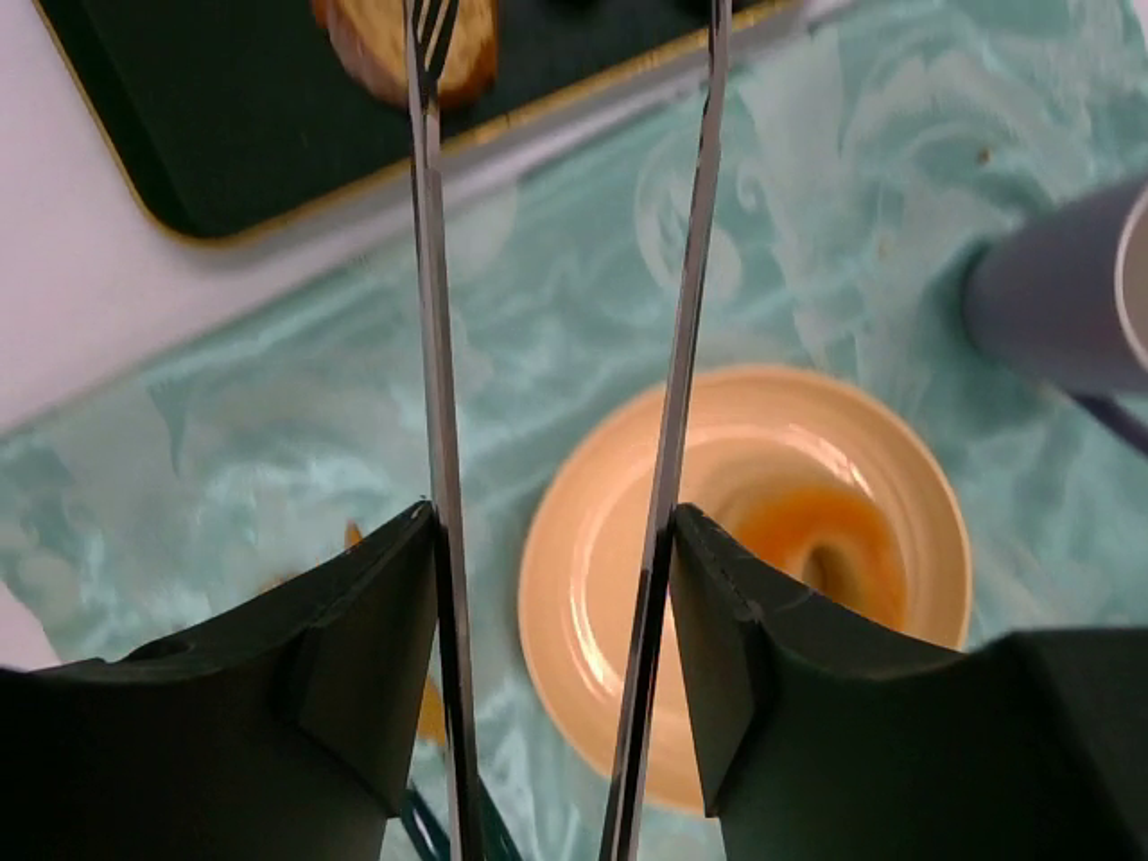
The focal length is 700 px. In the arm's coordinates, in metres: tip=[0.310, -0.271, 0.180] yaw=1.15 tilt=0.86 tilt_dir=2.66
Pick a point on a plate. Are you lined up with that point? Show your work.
Plate: pixel (766, 426)
Going straight down, the gripper lands at: (540, 464)
Error right in the image ≈ 0.099 m
Error up in the image ≈ 0.016 m
Image right, in the arm's axes = (cos(yaw), sin(yaw)) = (cos(1.15), sin(1.15)) = (0.408, 0.913)
Image up, in the arm's axes = (-sin(yaw), cos(yaw)) = (-0.913, 0.408)
Move = error right * image right + error up * image up = 0.099 * (0.408, 0.913) + 0.016 * (-0.913, 0.408) = (0.026, 0.097) m
New position = tip + move = (0.310, -0.271) + (0.026, 0.097) = (0.336, -0.174) m
Distance to move = sqrt(0.026^2 + 0.097^2) = 0.100 m
Lined up (within 0.02 m)? 0.100 >= 0.02, so no
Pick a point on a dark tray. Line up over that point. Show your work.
Dark tray: pixel (228, 108)
Going straight down, the gripper lands at: (540, 464)
Error right in the image ≈ -0.130 m
Error up in the image ≈ 0.151 m
Image right, in the arm's axes = (cos(yaw), sin(yaw)) = (cos(1.15), sin(1.15)) = (0.408, 0.913)
Image up, in the arm's axes = (-sin(yaw), cos(yaw)) = (-0.913, 0.408)
Move = error right * image right + error up * image up = -0.130 * (0.408, 0.913) + 0.151 * (-0.913, 0.408) = (-0.191, -0.057) m
New position = tip + move = (0.310, -0.271) + (-0.191, -0.057) = (0.119, -0.328) m
Distance to move = sqrt((-0.191)^2 + (-0.057)^2) = 0.199 m
Already lined up (within 0.02 m)? 0.199 >= 0.02, so no
